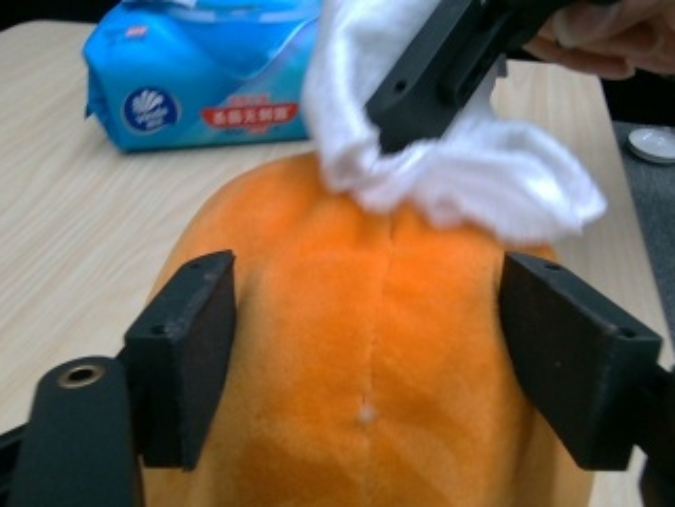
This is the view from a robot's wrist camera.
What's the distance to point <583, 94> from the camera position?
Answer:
0.361m.
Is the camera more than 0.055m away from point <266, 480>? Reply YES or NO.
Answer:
YES.
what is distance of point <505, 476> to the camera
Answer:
0.075m.
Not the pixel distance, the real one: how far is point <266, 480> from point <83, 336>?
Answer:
0.167m.
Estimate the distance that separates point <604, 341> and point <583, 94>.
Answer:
0.361m.
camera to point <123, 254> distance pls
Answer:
0.239m.
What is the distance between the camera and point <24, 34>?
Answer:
0.474m.
